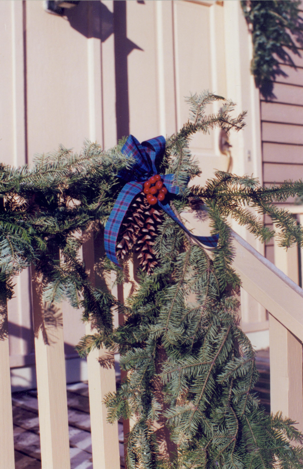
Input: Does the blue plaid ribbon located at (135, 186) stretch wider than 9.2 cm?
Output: Yes.
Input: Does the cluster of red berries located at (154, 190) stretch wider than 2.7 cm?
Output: Yes.
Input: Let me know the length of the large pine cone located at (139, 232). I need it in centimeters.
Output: 14
